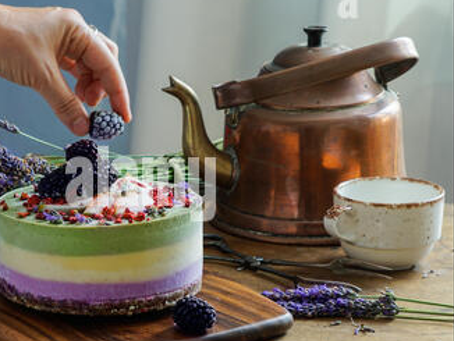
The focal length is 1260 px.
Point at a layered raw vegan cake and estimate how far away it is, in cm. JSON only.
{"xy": [100, 249], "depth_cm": 80.8}
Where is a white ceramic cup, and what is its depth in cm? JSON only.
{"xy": [387, 220], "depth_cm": 90.9}
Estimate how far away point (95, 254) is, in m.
0.809
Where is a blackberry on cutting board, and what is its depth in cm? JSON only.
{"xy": [194, 316], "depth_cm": 79.6}
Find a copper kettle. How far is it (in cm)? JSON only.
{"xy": [300, 135], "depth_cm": 99.7}
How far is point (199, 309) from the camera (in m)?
0.799
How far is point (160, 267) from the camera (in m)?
0.827
